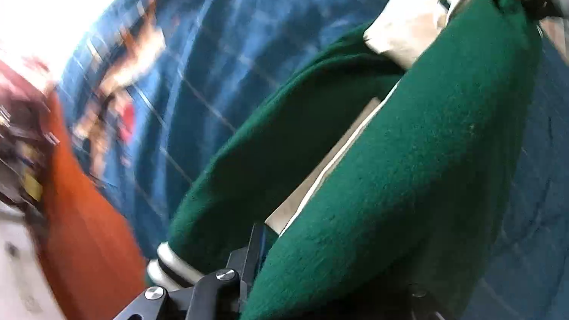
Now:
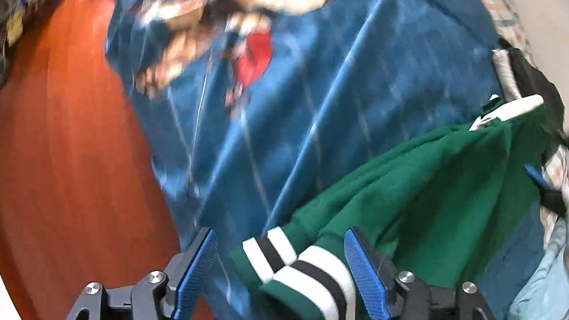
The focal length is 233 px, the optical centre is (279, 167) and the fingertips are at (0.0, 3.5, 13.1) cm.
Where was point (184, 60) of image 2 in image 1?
[101, 154]
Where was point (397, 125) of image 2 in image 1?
[261, 83]
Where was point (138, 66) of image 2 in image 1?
[88, 171]
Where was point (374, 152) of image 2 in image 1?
[235, 124]
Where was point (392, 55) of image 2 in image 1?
[235, 30]
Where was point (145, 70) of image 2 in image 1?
[88, 171]
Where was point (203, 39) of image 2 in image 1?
[103, 134]
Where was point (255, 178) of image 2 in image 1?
[152, 206]
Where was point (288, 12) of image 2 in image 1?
[141, 75]
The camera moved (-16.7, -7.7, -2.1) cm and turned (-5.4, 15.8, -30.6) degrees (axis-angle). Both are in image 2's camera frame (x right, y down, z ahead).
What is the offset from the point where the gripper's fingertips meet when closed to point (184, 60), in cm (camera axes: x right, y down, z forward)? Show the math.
In image 1: (101, 154)
Lens distortion: too large to triangulate
Depth by eye ~ 20.2 cm
Right of the camera ~ -9.4 cm
Down from the camera ~ -10.7 cm
Offset = (right, down, depth) - fingertips = (-9.4, -10.7, 20.2) - (0.0, 3.5, 13.1) = (-9.4, -14.2, 7.1) cm
Between the fingers? no
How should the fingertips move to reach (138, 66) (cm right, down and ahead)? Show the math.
In image 1: (88, 171)
Lens distortion: too large to triangulate
Depth by eye ~ 21.1 cm
Right of the camera ~ -15.9 cm
Down from the camera ~ -11.5 cm
Offset = (right, down, depth) - fingertips = (-15.9, -11.5, 21.1) - (0.0, 3.5, 13.1) = (-15.9, -15.0, 8.0) cm
Between the fingers? no
